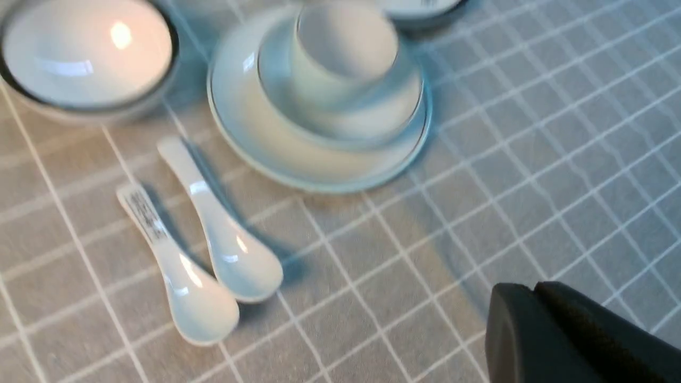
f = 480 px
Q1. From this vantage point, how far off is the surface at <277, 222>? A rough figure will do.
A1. Somewhere near 0.36 m.

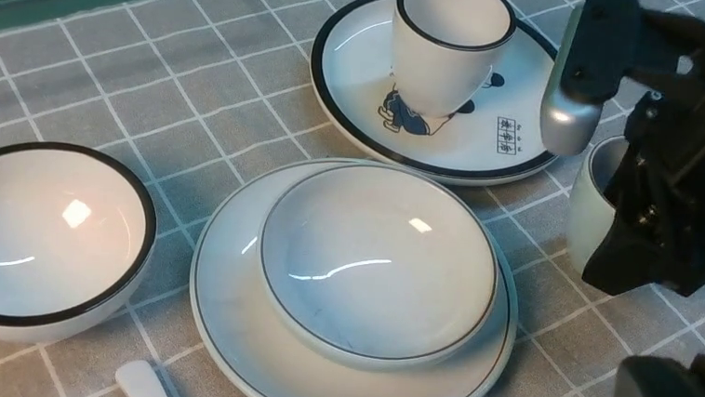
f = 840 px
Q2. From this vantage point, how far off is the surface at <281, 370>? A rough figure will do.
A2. Somewhere near 0.44 m.

